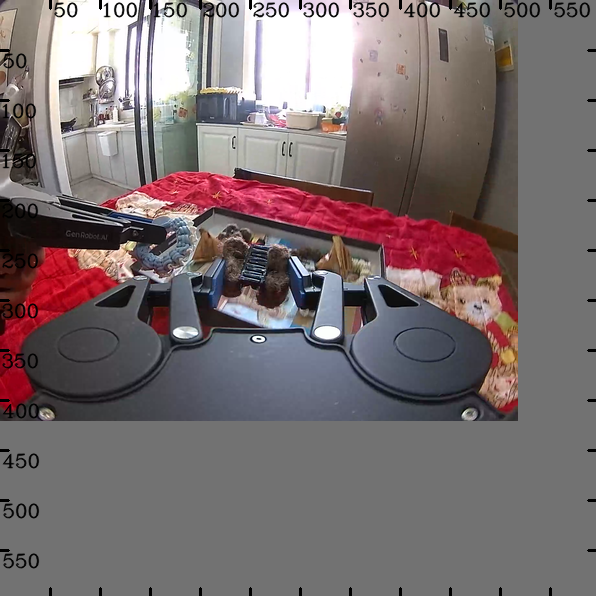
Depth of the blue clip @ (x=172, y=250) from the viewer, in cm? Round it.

I'd say 21 centimeters.

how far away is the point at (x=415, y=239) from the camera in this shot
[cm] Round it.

Estimated at 43 centimeters.

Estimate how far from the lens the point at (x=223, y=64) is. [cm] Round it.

It's roughly 220 centimeters from the lens.

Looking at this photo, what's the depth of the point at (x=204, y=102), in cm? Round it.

It's roughly 205 centimeters from the lens.

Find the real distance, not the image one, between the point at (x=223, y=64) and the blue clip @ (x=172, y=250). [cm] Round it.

Close to 250 centimeters.

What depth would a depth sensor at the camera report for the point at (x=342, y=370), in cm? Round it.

4 centimeters from the camera.

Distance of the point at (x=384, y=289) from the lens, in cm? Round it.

Roughly 8 centimeters from the viewpoint.

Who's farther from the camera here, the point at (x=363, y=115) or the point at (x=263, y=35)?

The point at (x=263, y=35).

